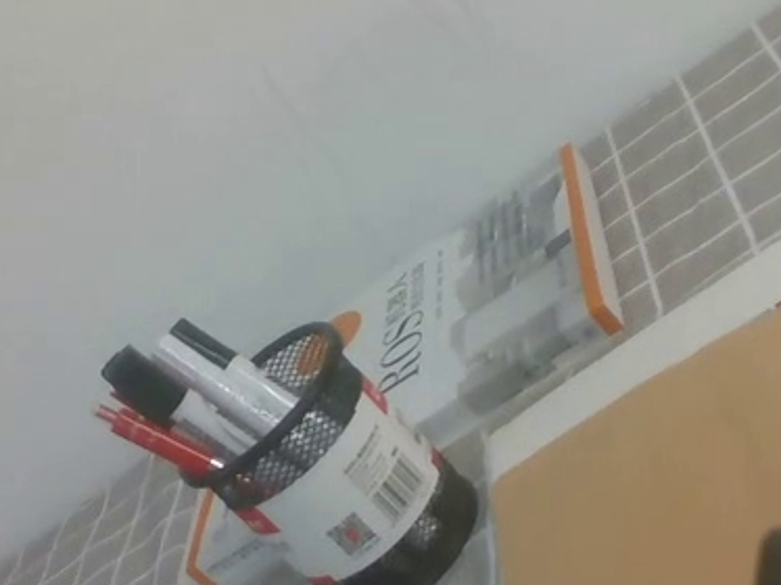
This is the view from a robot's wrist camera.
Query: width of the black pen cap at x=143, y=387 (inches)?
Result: 0.8
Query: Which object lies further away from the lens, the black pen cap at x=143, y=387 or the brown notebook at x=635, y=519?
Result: black pen cap
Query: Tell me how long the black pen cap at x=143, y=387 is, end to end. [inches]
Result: 1.3
